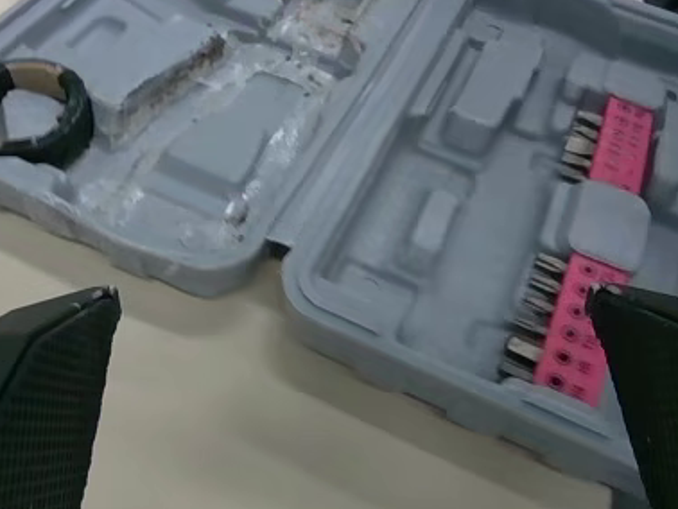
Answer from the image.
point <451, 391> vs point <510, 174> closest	point <451, 391>
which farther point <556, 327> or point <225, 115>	point <225, 115>
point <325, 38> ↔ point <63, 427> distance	20 centimeters
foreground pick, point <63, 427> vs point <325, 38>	point <63, 427>
